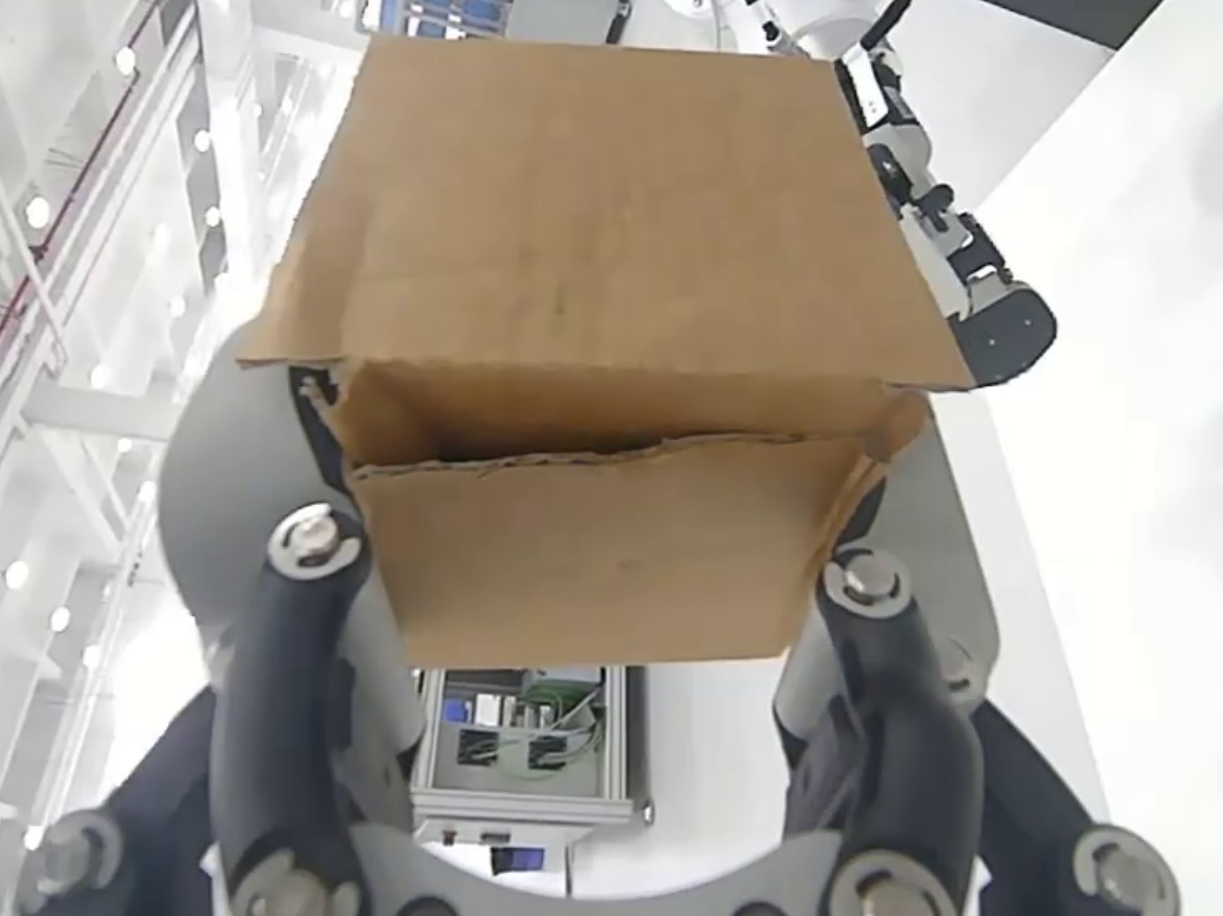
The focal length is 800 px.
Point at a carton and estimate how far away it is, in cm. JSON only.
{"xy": [594, 278], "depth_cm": 9.7}
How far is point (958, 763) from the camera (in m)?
0.07
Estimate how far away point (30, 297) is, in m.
6.66
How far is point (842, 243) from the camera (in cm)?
10.4
